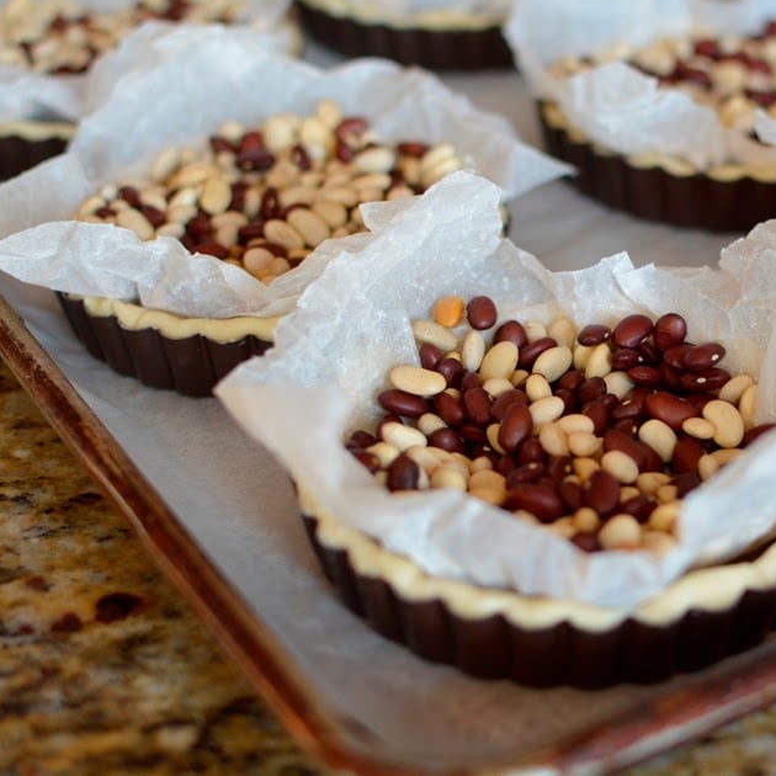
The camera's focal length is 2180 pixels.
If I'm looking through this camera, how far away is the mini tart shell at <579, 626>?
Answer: The depth is 42.5 cm.
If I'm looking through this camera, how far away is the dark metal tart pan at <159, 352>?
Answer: The depth is 53.0 cm.
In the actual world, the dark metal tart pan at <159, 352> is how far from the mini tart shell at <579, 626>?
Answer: 15.7 cm or so.
